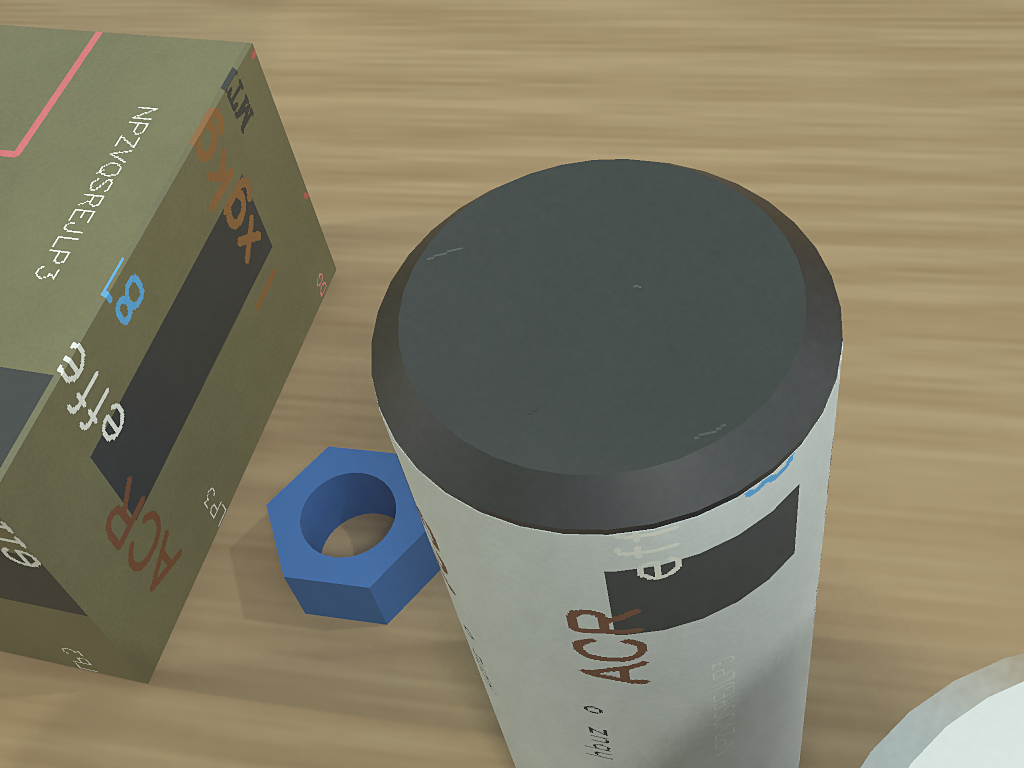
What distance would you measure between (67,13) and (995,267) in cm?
29.8

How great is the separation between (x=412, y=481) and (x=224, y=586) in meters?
0.151

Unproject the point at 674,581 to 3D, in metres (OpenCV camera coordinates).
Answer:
(0.018, 0.021, 0.140)

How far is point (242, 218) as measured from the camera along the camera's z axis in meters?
0.284

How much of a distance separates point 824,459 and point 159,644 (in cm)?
17.5

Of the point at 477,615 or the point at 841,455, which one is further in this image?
the point at 841,455

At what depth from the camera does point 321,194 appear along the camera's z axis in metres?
0.354

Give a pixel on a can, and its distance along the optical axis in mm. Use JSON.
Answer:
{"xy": [622, 457], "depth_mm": 130}

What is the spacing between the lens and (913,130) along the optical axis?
338 millimetres

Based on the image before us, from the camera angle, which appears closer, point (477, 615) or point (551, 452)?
point (551, 452)

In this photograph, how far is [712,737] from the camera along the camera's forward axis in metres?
0.179

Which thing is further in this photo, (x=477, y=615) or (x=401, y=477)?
(x=401, y=477)

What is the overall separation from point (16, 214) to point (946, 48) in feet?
0.804

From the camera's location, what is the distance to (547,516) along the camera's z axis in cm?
13.1

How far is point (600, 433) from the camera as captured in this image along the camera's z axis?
0.435 feet

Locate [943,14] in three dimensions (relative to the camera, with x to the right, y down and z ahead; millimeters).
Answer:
(121, -103, 363)

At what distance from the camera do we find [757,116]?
0.349 meters

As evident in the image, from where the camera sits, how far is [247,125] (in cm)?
28.0
